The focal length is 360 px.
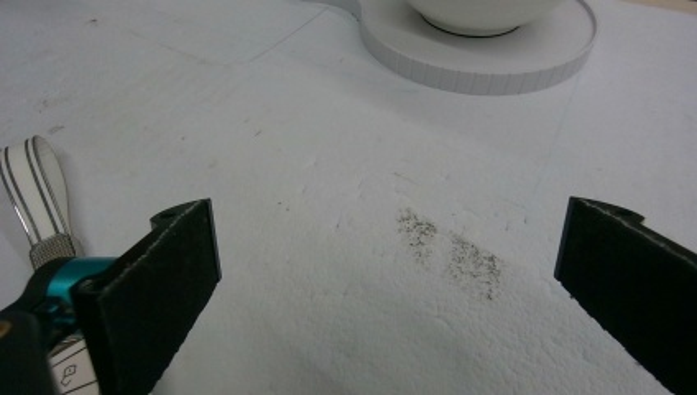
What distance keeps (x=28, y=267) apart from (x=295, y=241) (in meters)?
0.119

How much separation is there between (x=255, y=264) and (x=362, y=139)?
0.091 metres

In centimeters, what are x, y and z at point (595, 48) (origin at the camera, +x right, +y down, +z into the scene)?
(17.5, -10.5, 25.0)

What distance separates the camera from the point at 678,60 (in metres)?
0.238

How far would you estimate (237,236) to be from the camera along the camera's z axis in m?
0.164

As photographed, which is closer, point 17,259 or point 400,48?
point 17,259

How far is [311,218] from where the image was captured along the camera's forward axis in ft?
0.555

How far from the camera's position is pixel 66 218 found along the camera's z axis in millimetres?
166

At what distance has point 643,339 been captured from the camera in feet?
0.225

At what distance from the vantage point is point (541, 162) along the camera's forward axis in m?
0.186

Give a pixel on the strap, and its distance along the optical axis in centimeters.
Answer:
(32, 198), 16.3 centimeters

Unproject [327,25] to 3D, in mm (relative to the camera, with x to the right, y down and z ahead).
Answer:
(-16, -136, 283)

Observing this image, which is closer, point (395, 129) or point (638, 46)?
point (395, 129)

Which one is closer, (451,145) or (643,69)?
(451,145)

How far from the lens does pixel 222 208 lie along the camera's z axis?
0.573ft

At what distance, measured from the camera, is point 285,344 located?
13.4 centimetres

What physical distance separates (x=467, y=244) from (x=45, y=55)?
13.07 inches
